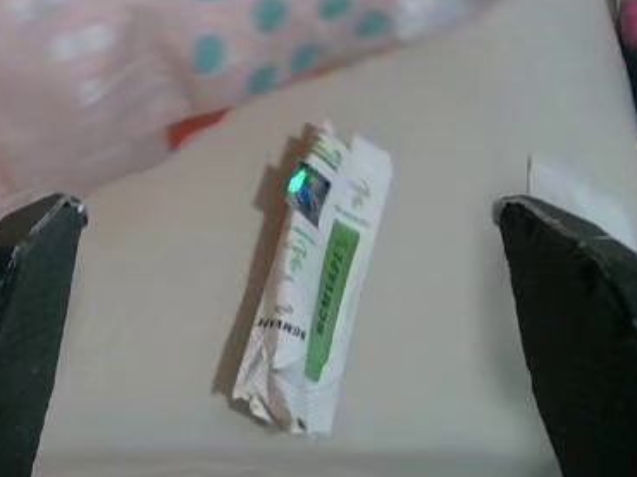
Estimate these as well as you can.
[request] What is the true length of the wrapper near (312, 279), not its size in pixels in cm?
[reply] 15.7 cm
[request] How far away does the wrapper near (312, 279) sit from the point where this was shot in cm?
[reply] 33.5 cm
